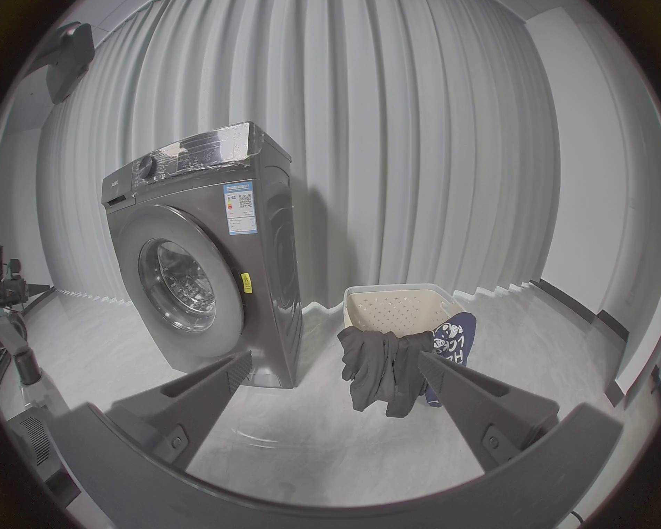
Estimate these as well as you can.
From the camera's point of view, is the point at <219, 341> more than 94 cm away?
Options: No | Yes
No
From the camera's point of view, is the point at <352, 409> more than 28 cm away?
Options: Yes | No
Yes
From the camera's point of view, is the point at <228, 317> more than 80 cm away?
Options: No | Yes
No
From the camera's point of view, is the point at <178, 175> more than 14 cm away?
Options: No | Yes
Yes
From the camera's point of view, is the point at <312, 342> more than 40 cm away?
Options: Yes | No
Yes
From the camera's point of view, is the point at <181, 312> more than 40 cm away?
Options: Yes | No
Yes
